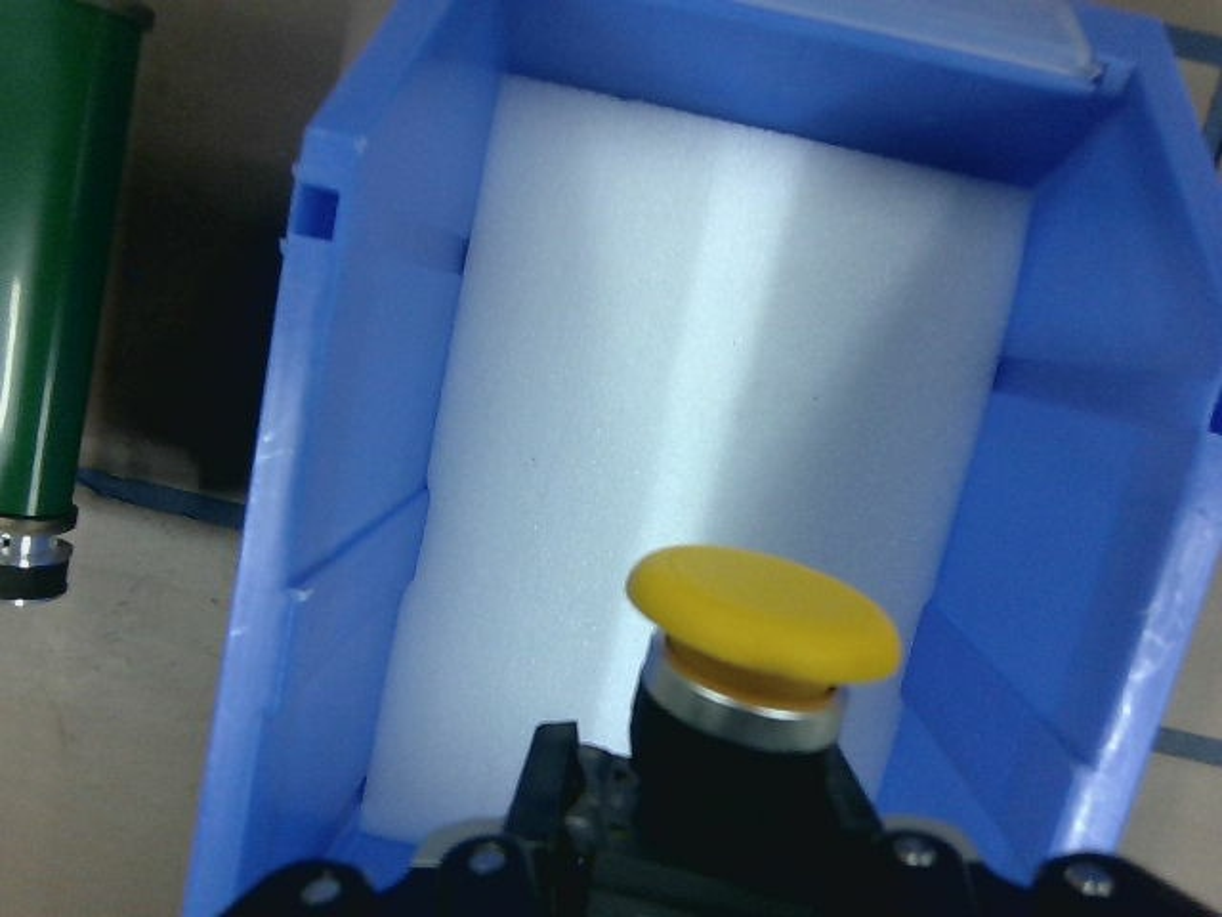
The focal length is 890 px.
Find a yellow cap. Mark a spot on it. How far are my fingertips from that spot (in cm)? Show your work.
Where the fingertips would meet: at (680, 778), depth ~ 16.0 cm
Yellow cap: at (753, 612), depth ~ 13.9 cm
Forward = object depth - fingertip depth = 13.9 - 16.0 = -2.1 cm
Right of the fingertips ~ 1.0 cm
Down from the fingertips ~ -3.4 cm
Distance = sqrt(forward**2 + right**2 + down**2) = sqrt((-2.1)**2 + 1.0**2 + (-3.4)**2) = 4.1 cm
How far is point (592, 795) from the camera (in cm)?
14.0
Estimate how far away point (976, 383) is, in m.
0.287
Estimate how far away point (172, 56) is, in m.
0.310
